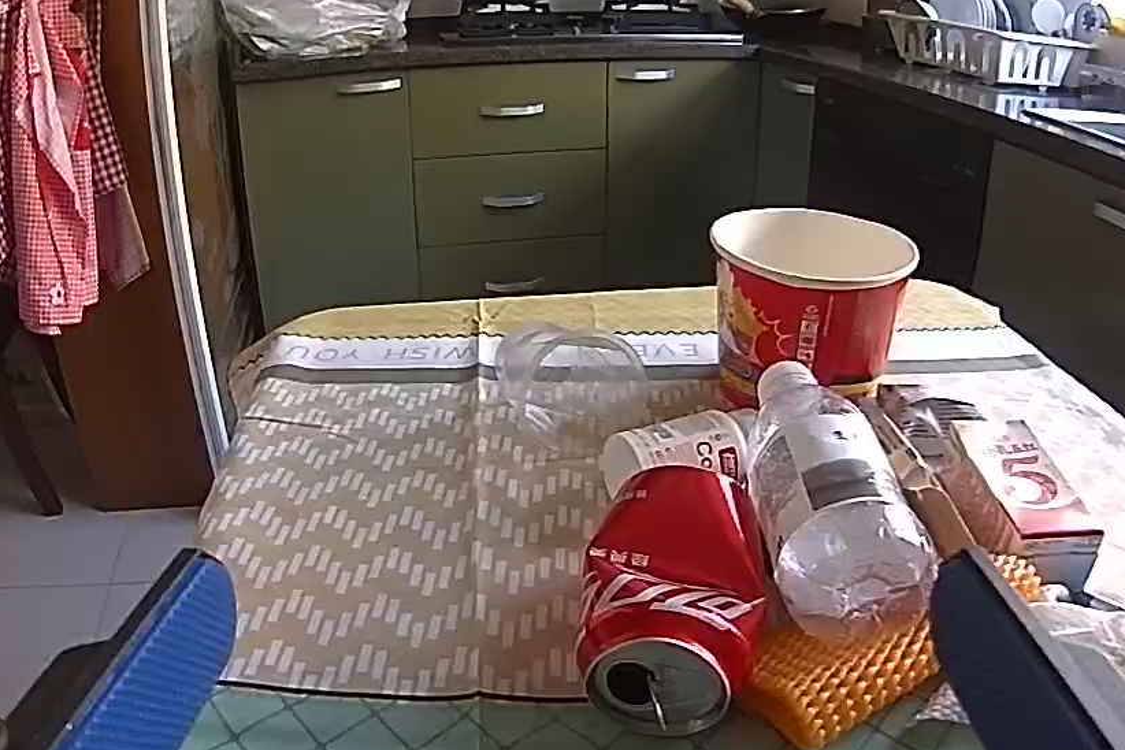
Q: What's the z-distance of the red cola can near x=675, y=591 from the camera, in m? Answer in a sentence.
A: The estimated depth of the red cola can near x=675, y=591 from the camera is 0.297 metres.
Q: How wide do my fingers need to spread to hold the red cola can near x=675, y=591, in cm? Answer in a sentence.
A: A grasp on the red cola can near x=675, y=591 requires a jaw opening of about 6.8 centimetres.
